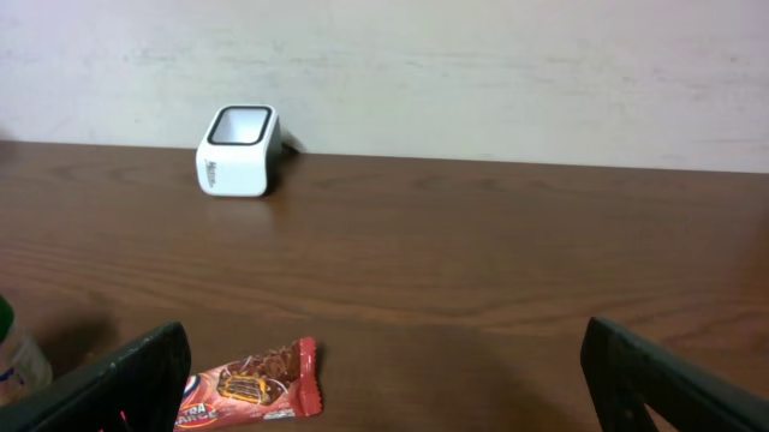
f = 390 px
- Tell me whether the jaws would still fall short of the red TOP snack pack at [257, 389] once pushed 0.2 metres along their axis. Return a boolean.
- false
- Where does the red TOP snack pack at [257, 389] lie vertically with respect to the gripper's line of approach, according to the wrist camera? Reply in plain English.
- It's 0.131 metres down.
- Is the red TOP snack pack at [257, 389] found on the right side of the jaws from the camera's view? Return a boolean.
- false
